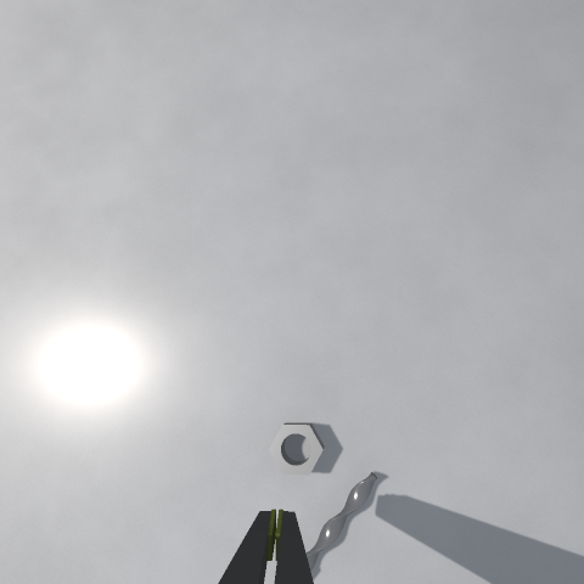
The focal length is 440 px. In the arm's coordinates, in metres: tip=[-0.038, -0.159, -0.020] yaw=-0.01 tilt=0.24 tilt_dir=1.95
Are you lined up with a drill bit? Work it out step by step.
Drill bit: pixel (340, 520)
Spot straight below the gripper: (295, 486)
Error right in the picture ≈ 0.019 m
Error up in the picture ≈ -0.010 m
Picture right, in the arm's axes = (cos(yaw), sin(yaw)) = (cos(-0.01), sin(-0.01)) = (1.000, -0.010)
Picture up, in the arm's axes = (-sin(yaw), cos(yaw)) = (0.010, 1.000)
Move = error right × picture right + error up × picture up = 0.019 × (1.000, -0.010) + (-0.010) × (0.010, 1.000) = (0.019, -0.010) m
Target = tip + move = (-0.038, -0.159) + (0.019, -0.010) = (-0.019, -0.169) m
Length of the move = √(0.019² + (-0.010)²) = 0.021 m
Lined up (within 0.02 m)? 0.021 ≥ 0.02, so no
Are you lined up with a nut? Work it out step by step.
Nut: pixel (285, 459)
Spot straight below the gripper: (295, 486)
Error right in the picture ≈ -0.003 m
Error up in the picture ≈ 0.013 m
Picture right, in the arm's axes = (cos(yaw), sin(yaw)) = (cos(-0.01), sin(-0.01)) = (1.000, -0.010)
Picture up, in the arm's axes = (-sin(yaw), cos(yaw)) = (0.010, 1.000)
Move = error right × picture right + error up × picture up = -0.003 × (1.000, -0.010) + 0.013 × (0.010, 1.000) = (-0.003, 0.013) m
Target = tip + move = (-0.038, -0.159) + (-0.003, 0.013) = (-0.041, -0.146) m
Length of the move = √((-0.003)² + 0.013²) = 0.013 m
Lined up (within 0.02 m)? 0.013 < 0.02, so yes
